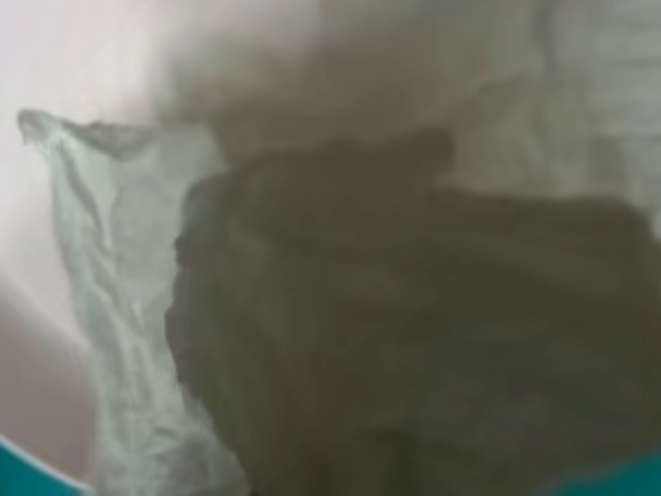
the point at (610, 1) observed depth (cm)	13.9
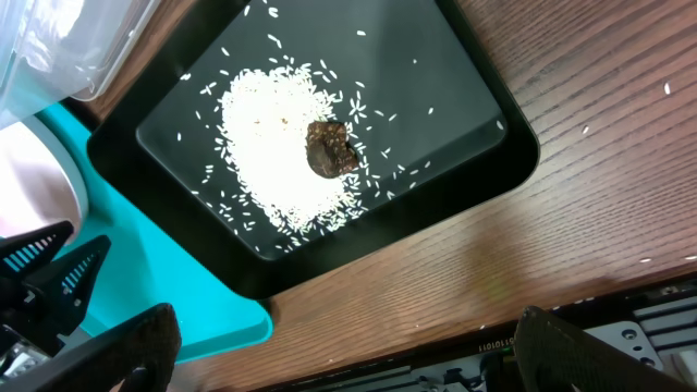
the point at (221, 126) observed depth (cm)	27.2
